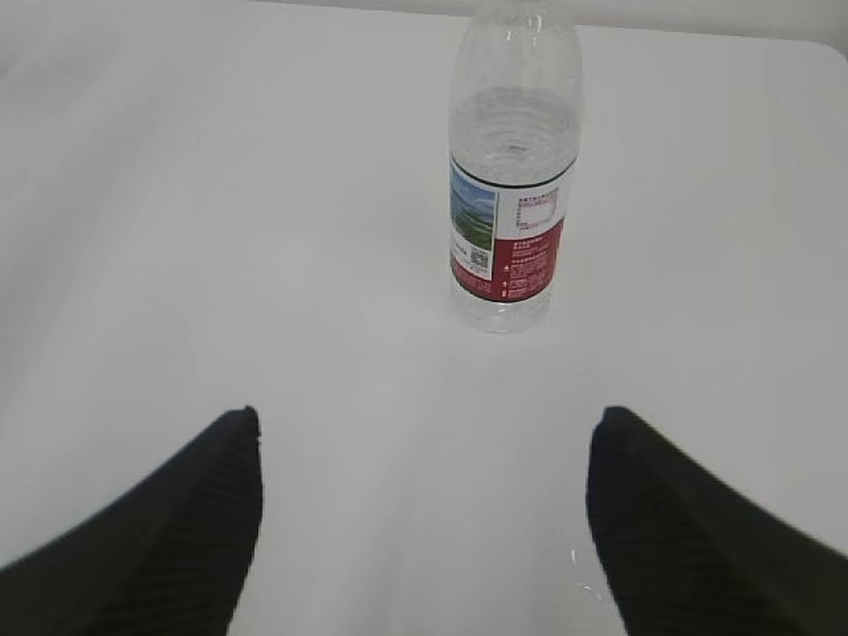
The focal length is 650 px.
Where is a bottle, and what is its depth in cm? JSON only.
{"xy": [517, 89], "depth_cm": 27.9}
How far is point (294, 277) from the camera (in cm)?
43.7
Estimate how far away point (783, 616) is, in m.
0.06
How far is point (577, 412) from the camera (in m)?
0.36
